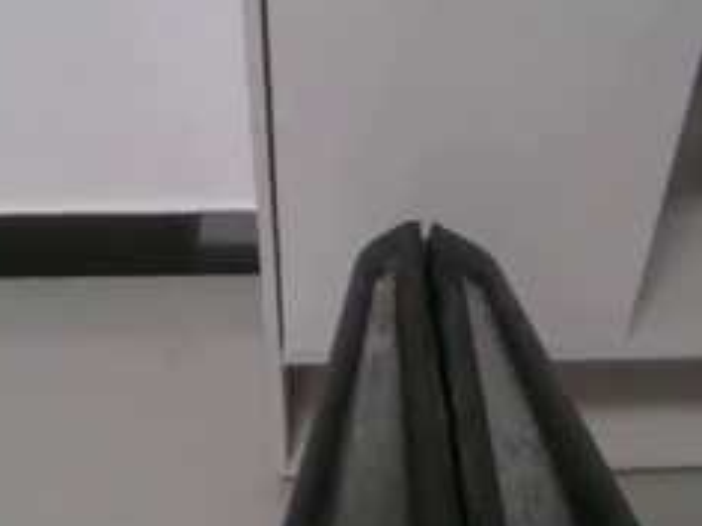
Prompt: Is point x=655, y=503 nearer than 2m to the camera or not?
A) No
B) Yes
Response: B

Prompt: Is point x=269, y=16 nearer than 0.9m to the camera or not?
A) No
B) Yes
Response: B

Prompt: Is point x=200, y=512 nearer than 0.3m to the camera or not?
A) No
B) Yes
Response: A

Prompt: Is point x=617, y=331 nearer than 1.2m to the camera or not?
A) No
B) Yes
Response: B

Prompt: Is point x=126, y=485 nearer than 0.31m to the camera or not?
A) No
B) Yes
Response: A

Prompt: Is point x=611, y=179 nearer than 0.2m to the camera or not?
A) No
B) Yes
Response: A

